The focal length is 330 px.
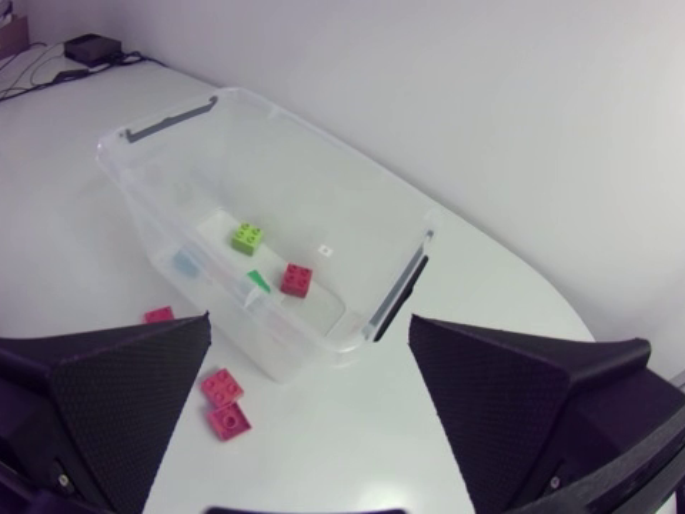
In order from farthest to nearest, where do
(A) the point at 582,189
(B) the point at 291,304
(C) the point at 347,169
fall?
(A) the point at 582,189 → (B) the point at 291,304 → (C) the point at 347,169

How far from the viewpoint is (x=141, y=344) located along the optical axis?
60 mm

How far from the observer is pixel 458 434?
74 mm

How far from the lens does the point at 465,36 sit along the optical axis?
16.21 inches

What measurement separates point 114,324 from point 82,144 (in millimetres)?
384

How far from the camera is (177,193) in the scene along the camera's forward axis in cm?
34.6

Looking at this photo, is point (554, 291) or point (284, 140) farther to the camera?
point (554, 291)

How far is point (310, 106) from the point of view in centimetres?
62.6

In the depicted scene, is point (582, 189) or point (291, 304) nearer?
point (291, 304)

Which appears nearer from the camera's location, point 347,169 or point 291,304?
point 347,169

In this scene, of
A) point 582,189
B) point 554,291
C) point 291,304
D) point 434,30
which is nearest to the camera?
point 291,304

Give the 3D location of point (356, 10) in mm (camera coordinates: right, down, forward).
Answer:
(34, -432, 453)

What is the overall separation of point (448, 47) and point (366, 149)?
0.270 meters

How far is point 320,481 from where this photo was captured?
0.269 m

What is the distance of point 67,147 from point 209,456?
56.6 centimetres

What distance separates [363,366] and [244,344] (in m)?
0.139

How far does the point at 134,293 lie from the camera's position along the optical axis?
0.322m

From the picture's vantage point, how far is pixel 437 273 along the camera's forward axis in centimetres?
50.0

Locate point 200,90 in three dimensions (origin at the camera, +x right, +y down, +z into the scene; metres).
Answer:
(-0.330, -0.393, 0.642)

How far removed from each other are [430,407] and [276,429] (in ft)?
0.604

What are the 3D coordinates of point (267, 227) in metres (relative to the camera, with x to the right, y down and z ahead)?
(-0.096, -0.037, 0.409)

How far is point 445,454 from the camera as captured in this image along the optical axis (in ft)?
1.053

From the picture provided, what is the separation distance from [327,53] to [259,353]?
0.536 meters
